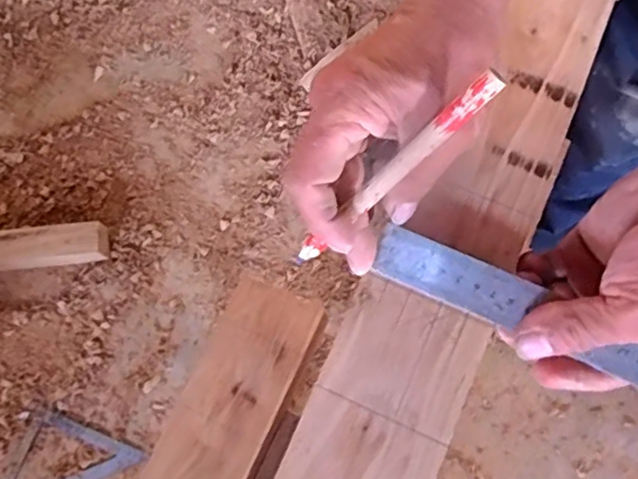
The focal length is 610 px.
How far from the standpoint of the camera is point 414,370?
0.325 m

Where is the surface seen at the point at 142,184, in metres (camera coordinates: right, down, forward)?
(-0.336, -0.105, 1.159)

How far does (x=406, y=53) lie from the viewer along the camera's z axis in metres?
0.277

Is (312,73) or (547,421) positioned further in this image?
(312,73)

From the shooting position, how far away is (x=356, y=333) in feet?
1.085

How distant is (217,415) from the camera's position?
19.22 inches

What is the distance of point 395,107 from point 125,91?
1059 mm

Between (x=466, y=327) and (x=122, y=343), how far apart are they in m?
0.873

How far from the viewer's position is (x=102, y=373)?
106.5 cm

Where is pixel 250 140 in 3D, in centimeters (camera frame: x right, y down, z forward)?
(-13.3, -19.2, 117.5)

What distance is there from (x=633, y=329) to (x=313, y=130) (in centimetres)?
17.6

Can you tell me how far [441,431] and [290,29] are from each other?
3.474 ft

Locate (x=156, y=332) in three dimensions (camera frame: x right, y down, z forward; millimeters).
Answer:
(-289, 164, 1082)

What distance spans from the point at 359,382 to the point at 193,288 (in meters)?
0.815

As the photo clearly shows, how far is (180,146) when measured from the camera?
1179mm

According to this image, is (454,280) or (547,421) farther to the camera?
(547,421)

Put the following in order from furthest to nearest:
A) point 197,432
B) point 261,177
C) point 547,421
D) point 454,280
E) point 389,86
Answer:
1. point 261,177
2. point 547,421
3. point 197,432
4. point 454,280
5. point 389,86

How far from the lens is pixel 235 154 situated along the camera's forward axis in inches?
46.00

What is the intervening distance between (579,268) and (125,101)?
1.064 metres

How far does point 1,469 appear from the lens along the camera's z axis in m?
1.027

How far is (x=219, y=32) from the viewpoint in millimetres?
1246

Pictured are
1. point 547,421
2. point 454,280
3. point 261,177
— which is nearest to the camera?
point 454,280

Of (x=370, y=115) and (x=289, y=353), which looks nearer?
(x=370, y=115)
